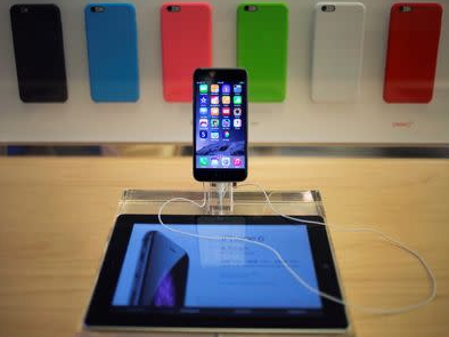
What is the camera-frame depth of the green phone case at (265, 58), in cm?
115.7
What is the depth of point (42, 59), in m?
1.181
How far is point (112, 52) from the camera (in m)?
1.173
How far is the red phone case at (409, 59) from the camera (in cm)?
115.4
